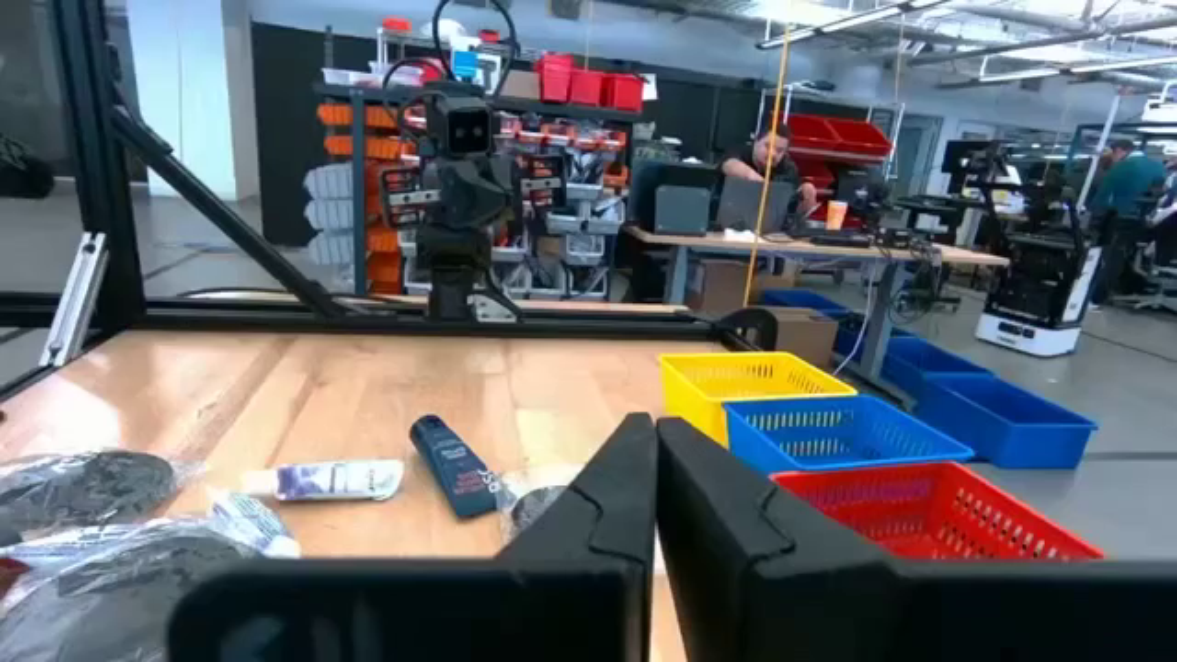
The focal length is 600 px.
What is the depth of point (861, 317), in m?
2.770
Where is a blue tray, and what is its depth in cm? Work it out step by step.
Location: (815, 433)
Opposite edges: (729, 439), (929, 427)
Size in pixels = √((929 − 729)² + (439 − 427)²) = 200 px
True size ≈ 15.9 cm
Distance from the camera = focal length × true size / size in pixels = 600 × 15.9 / 200 = 47.7 cm
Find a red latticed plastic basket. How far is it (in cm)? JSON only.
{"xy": [925, 508], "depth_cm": 42.3}
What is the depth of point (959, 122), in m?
4.335
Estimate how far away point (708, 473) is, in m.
0.080
